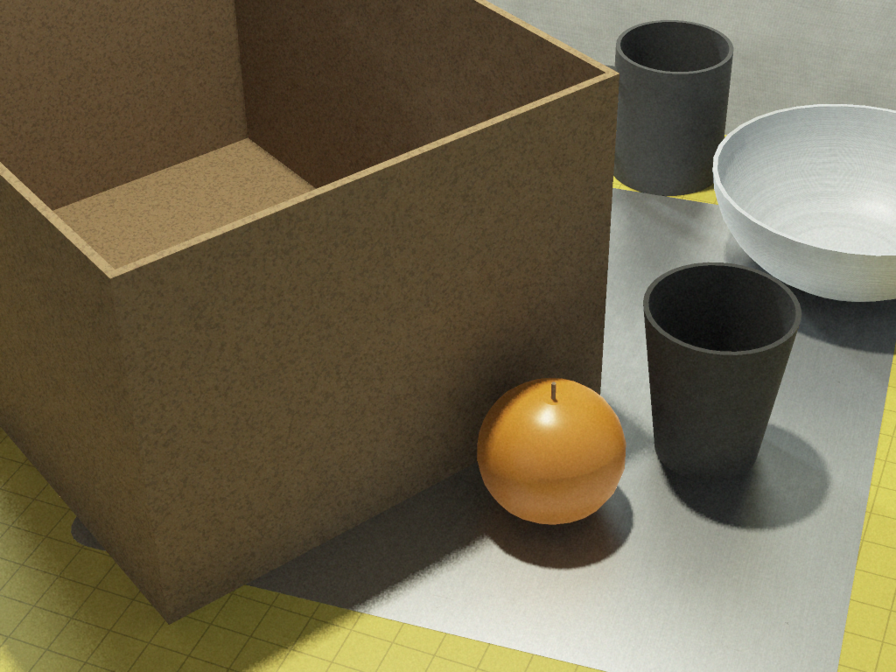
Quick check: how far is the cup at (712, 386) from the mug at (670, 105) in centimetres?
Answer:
Best guess: 31 centimeters.
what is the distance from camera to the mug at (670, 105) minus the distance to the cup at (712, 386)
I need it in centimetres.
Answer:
My estimate is 25 centimeters.
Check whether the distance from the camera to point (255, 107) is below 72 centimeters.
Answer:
Nope.
